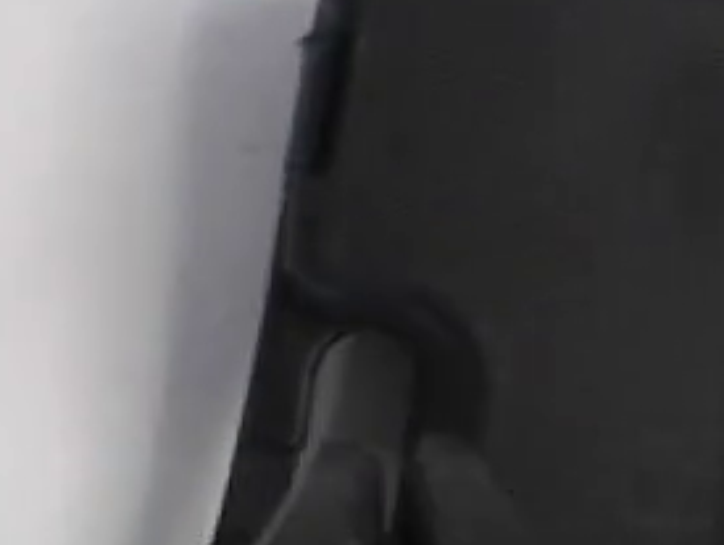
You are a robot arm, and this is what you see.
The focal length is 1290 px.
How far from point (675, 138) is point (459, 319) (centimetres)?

~6.2 centimetres

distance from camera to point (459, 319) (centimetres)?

Depth: 27.6 centimetres.

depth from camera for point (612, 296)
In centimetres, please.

About 27.8 centimetres from the camera.

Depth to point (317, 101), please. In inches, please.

Maybe 11.1 inches.

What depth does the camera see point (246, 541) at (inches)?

About 11.5 inches from the camera.

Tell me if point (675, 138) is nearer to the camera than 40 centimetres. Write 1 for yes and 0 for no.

1

